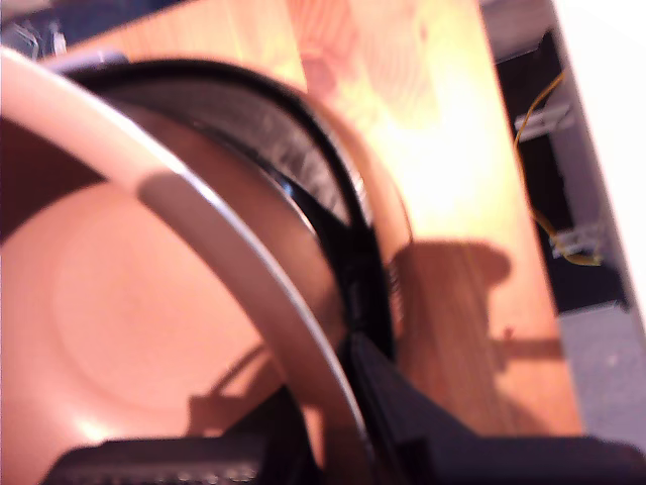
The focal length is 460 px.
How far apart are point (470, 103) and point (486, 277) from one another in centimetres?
13.3

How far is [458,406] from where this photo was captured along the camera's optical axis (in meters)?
0.353

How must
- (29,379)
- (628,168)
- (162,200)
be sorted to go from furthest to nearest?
1. (628,168)
2. (29,379)
3. (162,200)

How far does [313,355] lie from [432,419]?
0.082 feet

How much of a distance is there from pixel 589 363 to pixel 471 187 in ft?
2.793

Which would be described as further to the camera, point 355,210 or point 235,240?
point 355,210

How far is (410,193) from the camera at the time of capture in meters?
0.359

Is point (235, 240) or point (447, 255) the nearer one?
point (235, 240)

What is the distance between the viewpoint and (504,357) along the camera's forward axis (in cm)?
34.6

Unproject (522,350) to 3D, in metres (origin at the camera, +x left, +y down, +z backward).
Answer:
(-0.146, 0.082, -0.344)

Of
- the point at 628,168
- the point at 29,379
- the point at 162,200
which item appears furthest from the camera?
the point at 628,168

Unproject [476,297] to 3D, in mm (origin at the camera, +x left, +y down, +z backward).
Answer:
(-115, 43, -349)

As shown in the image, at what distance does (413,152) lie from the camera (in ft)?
1.175

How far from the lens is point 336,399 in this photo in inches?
3.24

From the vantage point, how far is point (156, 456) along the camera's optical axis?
0.184ft

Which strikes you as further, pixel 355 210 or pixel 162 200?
pixel 355 210

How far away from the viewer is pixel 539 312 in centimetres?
34.1

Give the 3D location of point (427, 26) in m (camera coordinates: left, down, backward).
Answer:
(-0.078, -0.165, -0.355)

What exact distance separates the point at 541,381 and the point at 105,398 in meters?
0.301

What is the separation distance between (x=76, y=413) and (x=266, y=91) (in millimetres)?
141

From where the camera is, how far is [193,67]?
196 mm

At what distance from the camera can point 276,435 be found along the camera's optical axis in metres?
0.079

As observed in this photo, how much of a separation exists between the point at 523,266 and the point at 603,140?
103 mm
